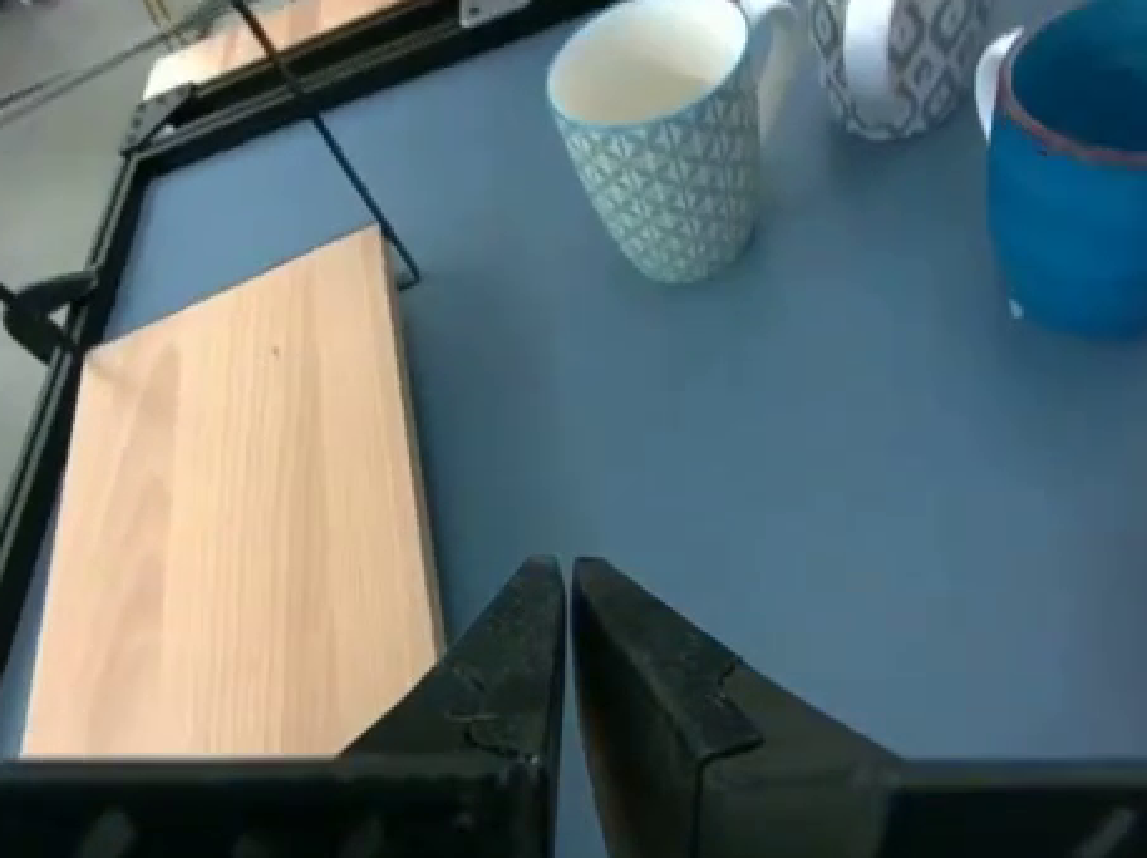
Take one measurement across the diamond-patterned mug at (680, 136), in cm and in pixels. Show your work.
Real span: about 8.3 cm
Edges: (559, 127), (759, 143)
Span in pixels = sqrt((759 - 559)^2 + (143 - 127)^2) = 201 px
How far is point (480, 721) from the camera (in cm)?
6.3
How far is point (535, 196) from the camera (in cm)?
46.1
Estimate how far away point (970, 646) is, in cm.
27.4
